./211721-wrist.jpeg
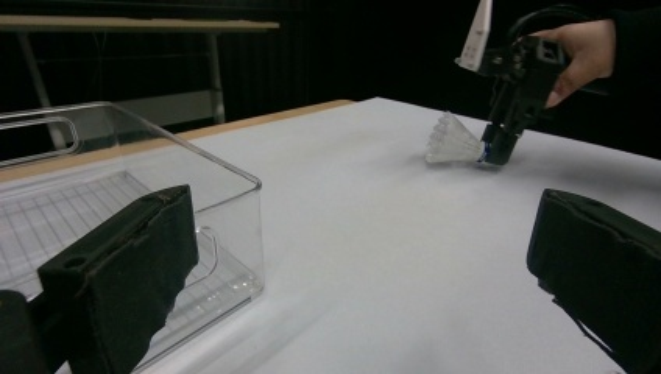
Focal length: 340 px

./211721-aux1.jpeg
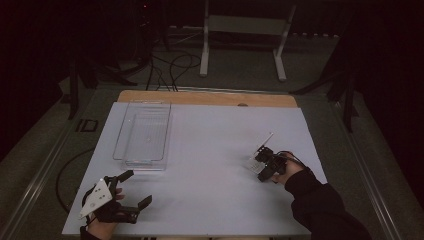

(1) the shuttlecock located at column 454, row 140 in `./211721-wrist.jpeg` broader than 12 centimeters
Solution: No.
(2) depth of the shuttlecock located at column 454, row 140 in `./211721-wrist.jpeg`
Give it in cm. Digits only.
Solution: 41
